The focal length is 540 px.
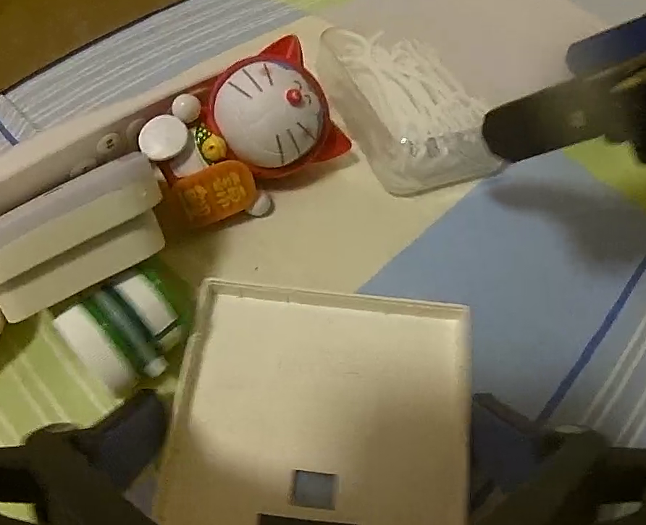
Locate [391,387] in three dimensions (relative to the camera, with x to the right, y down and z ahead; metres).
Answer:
(0.020, 0.037, 0.155)

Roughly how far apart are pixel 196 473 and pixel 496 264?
0.13m

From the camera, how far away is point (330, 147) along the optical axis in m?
0.20

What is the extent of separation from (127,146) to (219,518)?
129mm

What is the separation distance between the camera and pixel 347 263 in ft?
0.63

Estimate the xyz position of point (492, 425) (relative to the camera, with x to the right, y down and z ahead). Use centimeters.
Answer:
(4.1, 3.9, 12.2)

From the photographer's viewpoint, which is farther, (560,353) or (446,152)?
(446,152)

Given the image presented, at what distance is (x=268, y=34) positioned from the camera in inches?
10.85

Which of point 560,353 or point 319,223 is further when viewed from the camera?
point 319,223

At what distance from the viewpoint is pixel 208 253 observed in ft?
0.63

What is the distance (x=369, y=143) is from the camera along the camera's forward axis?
211mm

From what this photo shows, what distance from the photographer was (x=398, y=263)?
0.630 ft

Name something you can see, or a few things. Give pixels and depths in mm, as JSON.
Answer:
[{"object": "shallow white tray", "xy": [324, 360], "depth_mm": 161}]

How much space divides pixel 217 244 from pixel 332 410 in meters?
0.08

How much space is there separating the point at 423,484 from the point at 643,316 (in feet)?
0.37

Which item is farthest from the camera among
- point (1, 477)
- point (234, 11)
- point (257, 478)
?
point (234, 11)

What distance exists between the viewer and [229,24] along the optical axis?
0.28 meters

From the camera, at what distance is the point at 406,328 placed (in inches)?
6.56
